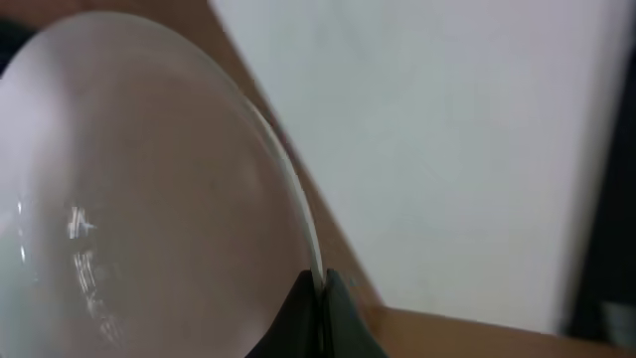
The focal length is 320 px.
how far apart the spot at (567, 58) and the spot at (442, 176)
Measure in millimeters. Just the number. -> 190
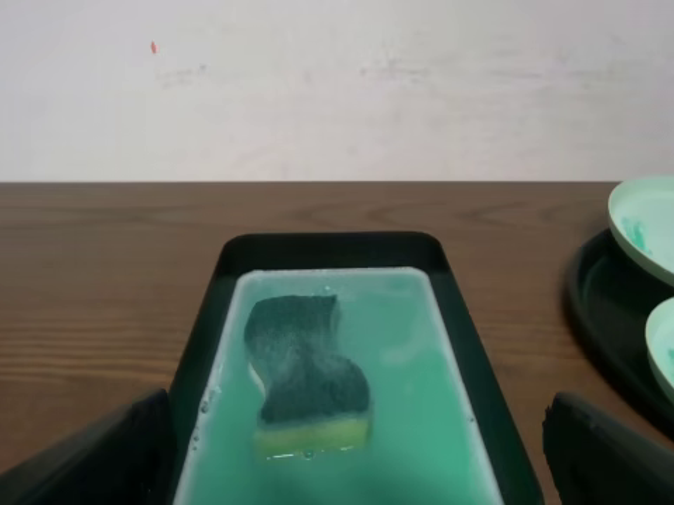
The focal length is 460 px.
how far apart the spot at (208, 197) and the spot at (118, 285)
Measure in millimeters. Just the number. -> 189
